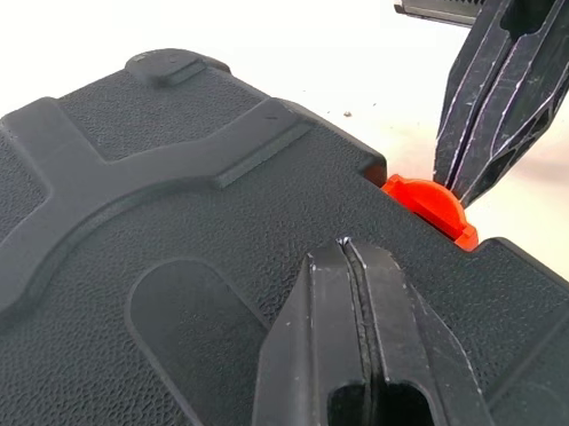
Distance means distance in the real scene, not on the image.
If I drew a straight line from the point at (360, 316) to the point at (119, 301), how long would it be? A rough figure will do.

56 mm.

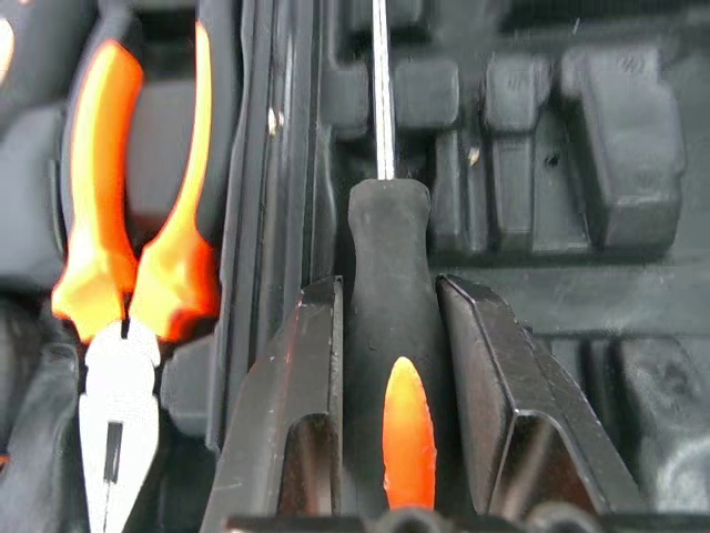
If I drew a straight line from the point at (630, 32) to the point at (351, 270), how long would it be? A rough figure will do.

102 mm.

